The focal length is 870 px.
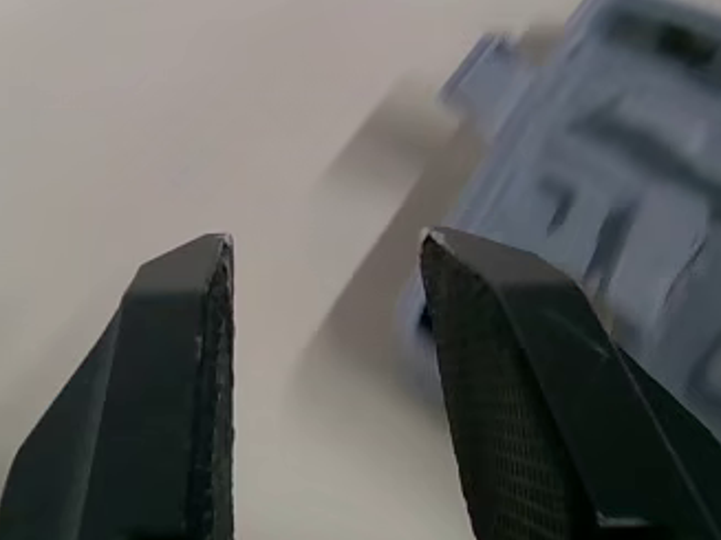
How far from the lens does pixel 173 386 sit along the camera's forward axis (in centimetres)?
6.7

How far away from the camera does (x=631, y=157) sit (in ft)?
0.868

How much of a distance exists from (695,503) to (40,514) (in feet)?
0.150

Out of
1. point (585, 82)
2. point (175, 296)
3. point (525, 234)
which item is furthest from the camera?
point (585, 82)

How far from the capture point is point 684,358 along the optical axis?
0.219 m

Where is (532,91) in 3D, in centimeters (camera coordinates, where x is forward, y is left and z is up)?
(27.5, -5.3, 5.6)

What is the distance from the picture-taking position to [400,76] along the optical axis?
292mm

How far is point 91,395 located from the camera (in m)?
0.068

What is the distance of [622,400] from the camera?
7.1 centimetres

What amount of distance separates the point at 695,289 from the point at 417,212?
0.073 metres

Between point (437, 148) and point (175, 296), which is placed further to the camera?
point (437, 148)

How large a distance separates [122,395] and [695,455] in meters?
0.043

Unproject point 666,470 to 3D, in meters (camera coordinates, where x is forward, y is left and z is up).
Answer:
(0.067, -0.022, -0.014)

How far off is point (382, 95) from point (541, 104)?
5.0 cm

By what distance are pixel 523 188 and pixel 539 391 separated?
18.2cm

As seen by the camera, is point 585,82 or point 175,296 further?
point 585,82

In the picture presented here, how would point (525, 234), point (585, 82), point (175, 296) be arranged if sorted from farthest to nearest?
point (585, 82)
point (525, 234)
point (175, 296)

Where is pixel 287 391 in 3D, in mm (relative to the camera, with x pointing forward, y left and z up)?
(203, 17, -28)

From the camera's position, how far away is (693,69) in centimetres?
30.7

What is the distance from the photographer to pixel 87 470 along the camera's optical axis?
6.2 cm

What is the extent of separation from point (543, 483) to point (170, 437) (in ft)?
0.093

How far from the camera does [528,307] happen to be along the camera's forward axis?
0.079 metres
